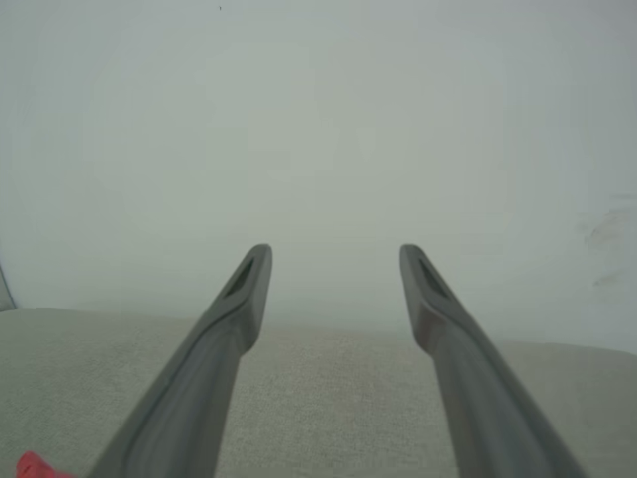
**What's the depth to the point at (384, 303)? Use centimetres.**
62.4 cm.

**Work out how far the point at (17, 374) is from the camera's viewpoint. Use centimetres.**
40.0 cm.

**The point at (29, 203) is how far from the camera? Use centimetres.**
78.0 cm.

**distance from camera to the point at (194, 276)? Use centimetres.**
71.5 cm.

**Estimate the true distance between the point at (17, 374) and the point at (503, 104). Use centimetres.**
76.8 cm.

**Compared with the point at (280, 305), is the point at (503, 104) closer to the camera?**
Yes.

